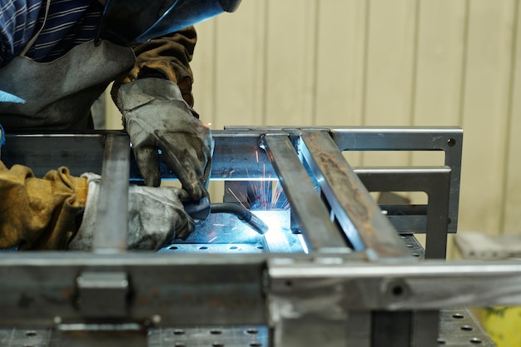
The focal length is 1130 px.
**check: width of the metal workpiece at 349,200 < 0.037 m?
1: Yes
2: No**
2: No

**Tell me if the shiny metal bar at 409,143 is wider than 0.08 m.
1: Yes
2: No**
2: No

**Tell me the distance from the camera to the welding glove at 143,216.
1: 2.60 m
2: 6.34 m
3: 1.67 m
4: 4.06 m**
3: 1.67 m

